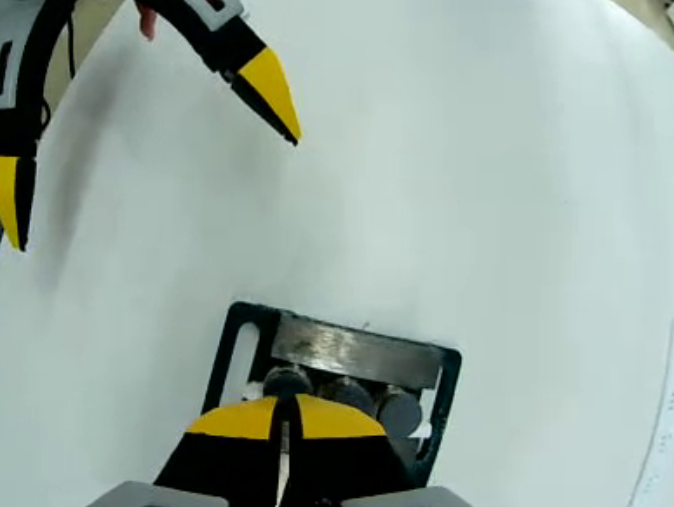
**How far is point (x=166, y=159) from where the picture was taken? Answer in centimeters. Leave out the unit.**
21.3

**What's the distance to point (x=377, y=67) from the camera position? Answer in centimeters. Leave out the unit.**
24.8

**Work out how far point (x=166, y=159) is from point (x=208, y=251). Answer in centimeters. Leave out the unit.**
6.9

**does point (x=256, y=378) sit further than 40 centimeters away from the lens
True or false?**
False

